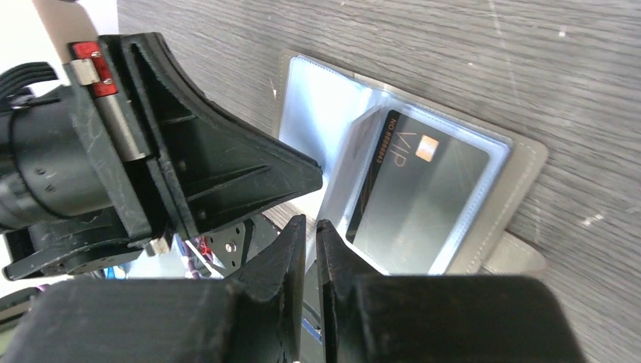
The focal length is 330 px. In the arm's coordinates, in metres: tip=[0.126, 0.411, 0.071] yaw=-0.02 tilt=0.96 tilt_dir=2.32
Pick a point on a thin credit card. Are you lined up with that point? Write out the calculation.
Thin credit card: at (425, 168)
Spot straight below the gripper: (378, 200)
Error right in the picture: about 0.026 m
Error up in the picture: about 0.022 m
Picture right, in the arm's axes = (cos(yaw), sin(yaw)) = (cos(-0.02), sin(-0.02)) = (1.000, -0.020)
Picture up, in the arm's axes = (-sin(yaw), cos(yaw)) = (0.020, 1.000)
Move = error right * picture right + error up * picture up = 0.026 * (1.000, -0.020) + 0.022 * (0.020, 1.000) = (0.026, 0.021) m
New position = tip + move = (0.126, 0.411) + (0.026, 0.021) = (0.152, 0.432) m
Distance to move = sqrt(0.026^2 + 0.021^2) = 0.033 m
Lined up (within 0.02 m)? 0.033 >= 0.02, so no
